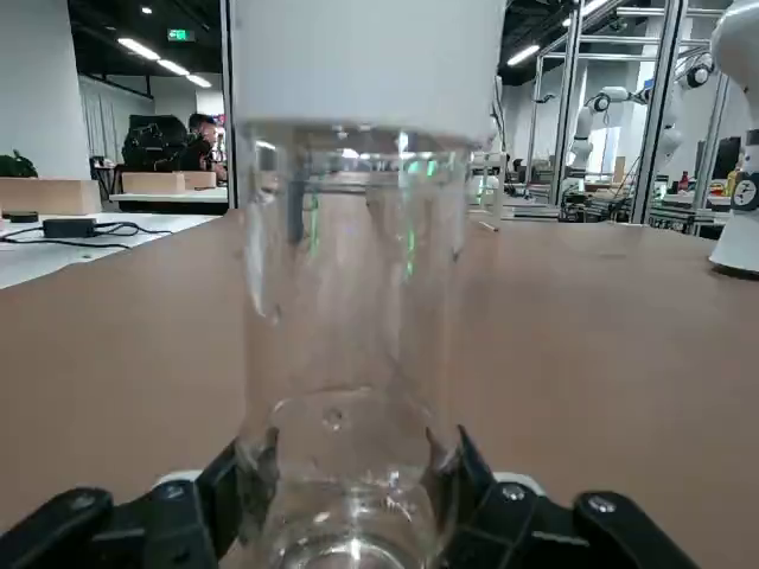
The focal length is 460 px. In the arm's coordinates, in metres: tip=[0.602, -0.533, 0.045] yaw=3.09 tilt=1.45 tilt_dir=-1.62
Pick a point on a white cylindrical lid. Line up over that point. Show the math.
White cylindrical lid: pixel (404, 64)
Spot straight below the gripper: (357, 559)
Offset right in the picture ≈ 0.011 m
Offset up in the picture ≈ -0.055 m (measured in the arm's xy plane; from this camera angle, the point appears above the landing spot)
Picture right, in the arm's axes = (cos(yaw), sin(yaw)) = (cos(3.09), sin(3.09)) = (-0.999, 0.052)
Picture up, in the arm's axes = (-sin(yaw), cos(yaw)) = (-0.052, -0.999)
Move = offset right * picture right + offset up * picture up = 0.011 * (-0.999, 0.052) + (-0.055) * (-0.052, -0.999) = (-0.008, 0.056) m
Target = tip + move = (0.602, -0.533) + (-0.008, 0.056) = (0.594, -0.477) m
Length of the move = sqrt((-0.008)^2 + 0.056^2) = 0.057 m
Lined up before moving (within 0.02 m)? 0.057 >= 0.02, so no
